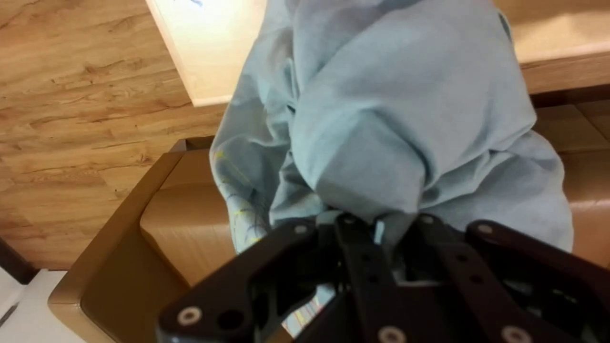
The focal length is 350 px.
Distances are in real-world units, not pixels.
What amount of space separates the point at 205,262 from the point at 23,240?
1.59 metres

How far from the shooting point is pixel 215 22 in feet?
1.87

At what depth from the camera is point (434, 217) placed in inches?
5.13

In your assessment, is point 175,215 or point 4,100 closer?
point 175,215

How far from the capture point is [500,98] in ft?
0.49

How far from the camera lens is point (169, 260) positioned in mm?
1052

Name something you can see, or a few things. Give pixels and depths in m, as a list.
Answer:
- clothes (405, 104): 0.135 m

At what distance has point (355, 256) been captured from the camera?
0.324ft

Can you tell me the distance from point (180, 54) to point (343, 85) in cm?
56.0

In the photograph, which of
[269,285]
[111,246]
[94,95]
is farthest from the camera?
[94,95]

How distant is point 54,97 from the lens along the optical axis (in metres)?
1.31

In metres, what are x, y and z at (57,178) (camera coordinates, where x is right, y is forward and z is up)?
(-1.131, 1.587, -0.029)

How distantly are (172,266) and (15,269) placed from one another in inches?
64.29

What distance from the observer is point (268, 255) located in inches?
4.18

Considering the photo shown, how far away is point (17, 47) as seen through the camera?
1204mm

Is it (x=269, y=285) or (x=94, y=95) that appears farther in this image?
(x=94, y=95)

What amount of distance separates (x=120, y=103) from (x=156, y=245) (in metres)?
0.59

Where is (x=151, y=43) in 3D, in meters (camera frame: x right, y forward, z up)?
(-0.500, 1.123, 0.414)
